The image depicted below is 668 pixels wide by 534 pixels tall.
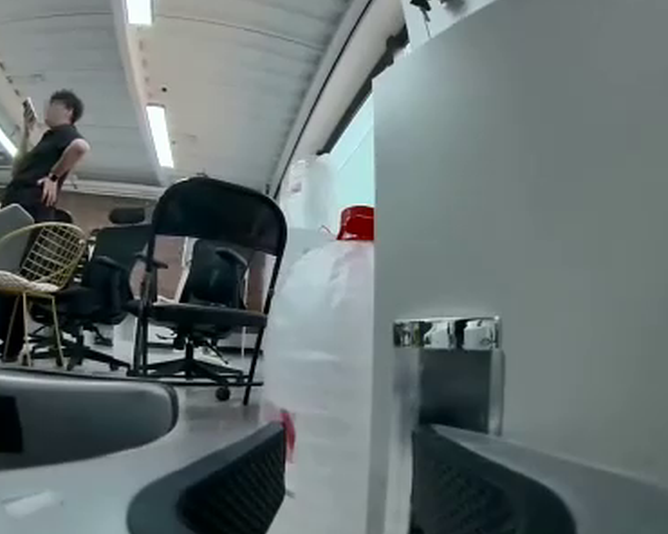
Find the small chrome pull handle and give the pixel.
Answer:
(445, 359)

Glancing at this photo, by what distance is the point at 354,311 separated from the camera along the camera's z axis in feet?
0.875

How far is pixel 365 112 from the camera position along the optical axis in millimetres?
2151

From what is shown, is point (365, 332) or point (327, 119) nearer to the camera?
point (365, 332)

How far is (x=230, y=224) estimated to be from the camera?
861 millimetres

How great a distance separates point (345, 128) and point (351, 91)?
0.383 meters

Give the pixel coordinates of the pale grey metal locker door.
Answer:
[661, 253]

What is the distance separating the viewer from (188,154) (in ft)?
11.208

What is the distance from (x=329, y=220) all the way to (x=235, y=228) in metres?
0.592

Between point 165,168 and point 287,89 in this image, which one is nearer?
point 287,89

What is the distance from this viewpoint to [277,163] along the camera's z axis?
11.706 ft

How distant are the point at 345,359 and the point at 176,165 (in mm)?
4378

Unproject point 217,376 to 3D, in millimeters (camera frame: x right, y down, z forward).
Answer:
(-607, 553, 1285)

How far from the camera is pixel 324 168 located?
143.1 cm

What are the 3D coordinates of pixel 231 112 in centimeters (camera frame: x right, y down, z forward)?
(-111.2, -168.9, 272.2)

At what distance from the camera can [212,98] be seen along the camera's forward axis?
8.258 ft

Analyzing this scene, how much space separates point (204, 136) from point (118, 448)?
12.442 ft

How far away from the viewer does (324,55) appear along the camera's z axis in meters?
1.987

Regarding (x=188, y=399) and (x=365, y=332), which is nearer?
(x=365, y=332)
